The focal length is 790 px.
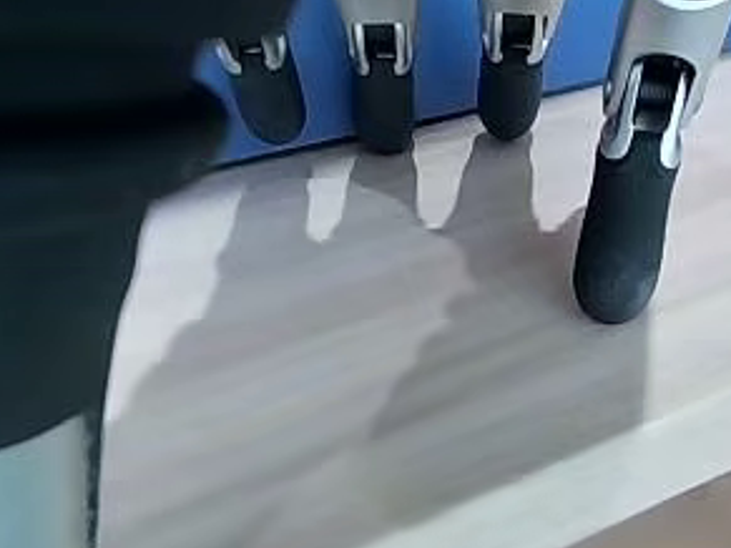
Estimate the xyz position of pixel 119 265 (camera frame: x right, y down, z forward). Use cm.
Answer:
(-2.0, -0.1, 6.4)

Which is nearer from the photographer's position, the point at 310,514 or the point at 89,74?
the point at 89,74

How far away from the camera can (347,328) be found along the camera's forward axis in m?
0.160

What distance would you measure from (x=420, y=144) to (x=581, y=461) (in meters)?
0.115

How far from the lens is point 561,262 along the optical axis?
0.170 meters

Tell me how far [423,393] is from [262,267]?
55mm

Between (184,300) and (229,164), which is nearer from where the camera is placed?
(184,300)

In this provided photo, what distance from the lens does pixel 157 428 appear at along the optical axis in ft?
0.464

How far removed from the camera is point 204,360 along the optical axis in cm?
15.5

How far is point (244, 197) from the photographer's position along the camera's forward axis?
0.672 ft

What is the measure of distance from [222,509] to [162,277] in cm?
6.9

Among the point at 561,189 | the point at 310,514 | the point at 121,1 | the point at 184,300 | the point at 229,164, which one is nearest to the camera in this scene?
the point at 121,1

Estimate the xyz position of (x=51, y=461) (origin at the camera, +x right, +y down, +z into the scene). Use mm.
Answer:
(-28, 17, 70)

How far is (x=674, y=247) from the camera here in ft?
0.556

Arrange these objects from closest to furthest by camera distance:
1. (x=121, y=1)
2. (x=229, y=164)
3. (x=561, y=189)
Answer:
(x=121, y=1)
(x=561, y=189)
(x=229, y=164)

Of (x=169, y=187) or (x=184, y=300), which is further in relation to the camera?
(x=184, y=300)

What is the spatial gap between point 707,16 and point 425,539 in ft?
0.305

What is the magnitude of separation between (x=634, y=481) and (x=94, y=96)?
0.367ft

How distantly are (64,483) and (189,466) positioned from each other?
0.204 feet

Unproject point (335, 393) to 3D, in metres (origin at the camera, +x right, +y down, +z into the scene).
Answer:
(-0.006, 0.022, 0.145)

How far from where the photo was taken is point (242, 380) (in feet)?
0.489

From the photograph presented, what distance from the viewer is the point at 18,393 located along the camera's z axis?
0.063 metres

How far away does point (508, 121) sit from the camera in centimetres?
20.6
